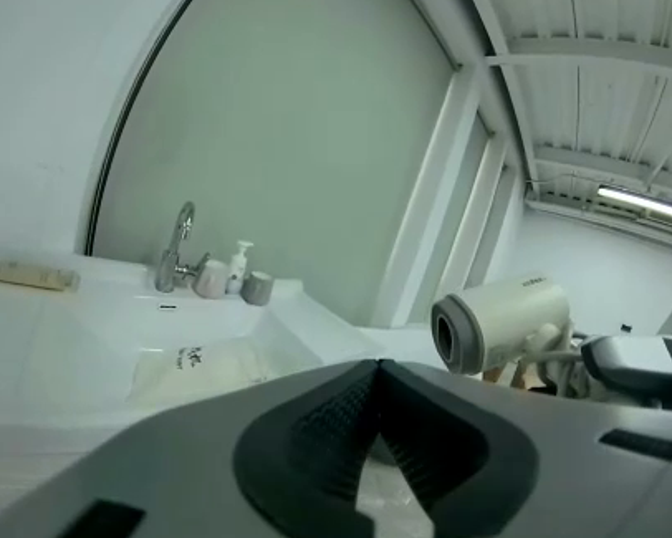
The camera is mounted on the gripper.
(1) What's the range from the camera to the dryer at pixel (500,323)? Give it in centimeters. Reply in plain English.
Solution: The range from the camera to the dryer at pixel (500,323) is 17.2 centimeters.
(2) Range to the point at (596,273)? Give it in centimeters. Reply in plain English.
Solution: The point at (596,273) sits 269.3 centimeters from the camera.
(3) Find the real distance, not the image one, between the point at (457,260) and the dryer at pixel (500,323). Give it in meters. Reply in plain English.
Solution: A string stretched from the point at (457,260) to the dryer at pixel (500,323) would measure 2.537 meters.
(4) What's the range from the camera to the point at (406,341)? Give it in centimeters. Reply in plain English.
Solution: The point at (406,341) sits 144.0 centimeters from the camera.
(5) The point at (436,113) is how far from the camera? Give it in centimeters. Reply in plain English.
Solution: The camera sees the point at (436,113) at a depth of 148.4 centimeters.
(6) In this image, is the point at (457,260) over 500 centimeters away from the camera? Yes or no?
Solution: no
